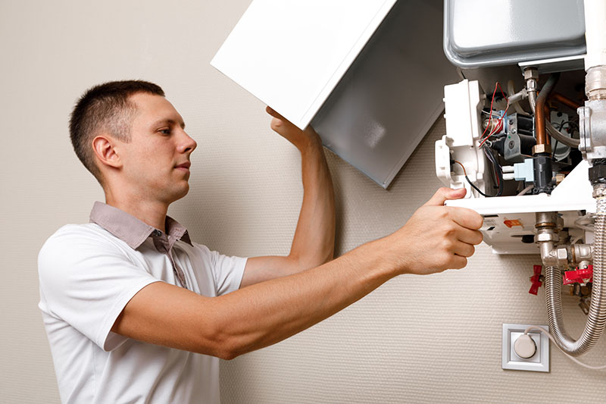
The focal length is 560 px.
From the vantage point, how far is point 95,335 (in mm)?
996

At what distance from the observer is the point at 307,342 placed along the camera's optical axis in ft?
4.55

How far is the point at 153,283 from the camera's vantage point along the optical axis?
3.16ft

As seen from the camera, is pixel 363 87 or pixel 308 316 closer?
pixel 308 316

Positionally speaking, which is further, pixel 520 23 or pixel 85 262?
pixel 85 262

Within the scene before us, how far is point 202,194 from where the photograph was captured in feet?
5.17

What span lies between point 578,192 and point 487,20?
275mm

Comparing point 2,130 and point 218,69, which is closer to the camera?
point 218,69

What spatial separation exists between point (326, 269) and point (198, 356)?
17.3 inches

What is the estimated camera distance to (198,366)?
120 cm

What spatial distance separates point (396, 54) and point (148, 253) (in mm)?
662

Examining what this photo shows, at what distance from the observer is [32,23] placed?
191 centimetres

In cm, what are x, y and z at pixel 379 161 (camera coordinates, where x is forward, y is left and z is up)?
(125, -17, 9)

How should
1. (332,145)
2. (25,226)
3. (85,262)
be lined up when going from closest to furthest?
1. (85,262)
2. (332,145)
3. (25,226)

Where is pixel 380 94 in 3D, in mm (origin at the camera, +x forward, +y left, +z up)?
(1133, -157, 218)

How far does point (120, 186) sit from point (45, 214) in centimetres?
66

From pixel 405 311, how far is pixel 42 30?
1507 mm

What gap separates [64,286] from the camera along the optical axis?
1.02m

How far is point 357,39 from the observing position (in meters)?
0.94

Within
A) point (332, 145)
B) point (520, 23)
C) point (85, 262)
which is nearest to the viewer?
point (520, 23)

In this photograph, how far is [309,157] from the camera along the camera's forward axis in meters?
1.33

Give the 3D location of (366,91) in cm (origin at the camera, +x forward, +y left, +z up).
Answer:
(111, -12, 22)

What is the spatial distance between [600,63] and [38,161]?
5.47ft
